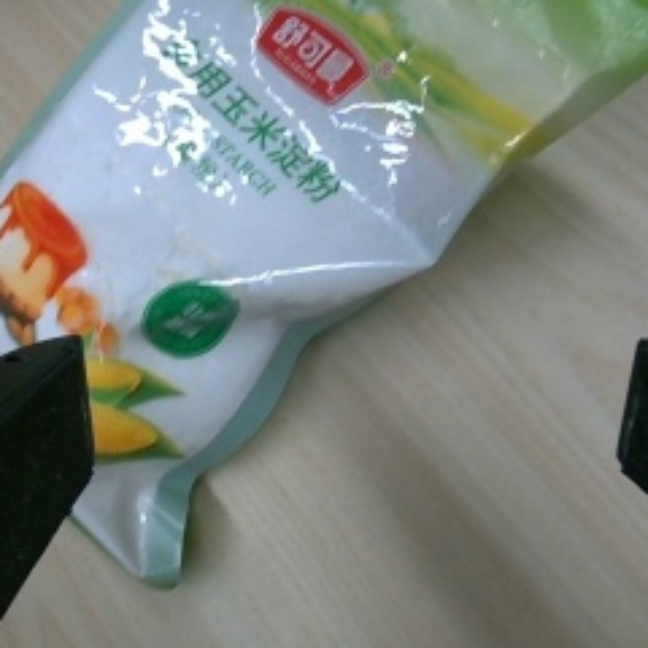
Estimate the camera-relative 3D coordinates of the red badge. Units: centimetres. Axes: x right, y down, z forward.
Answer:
(0.3, -7.5, 16.5)
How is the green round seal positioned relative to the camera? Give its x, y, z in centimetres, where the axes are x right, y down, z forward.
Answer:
(-3.0, -0.2, 15.7)
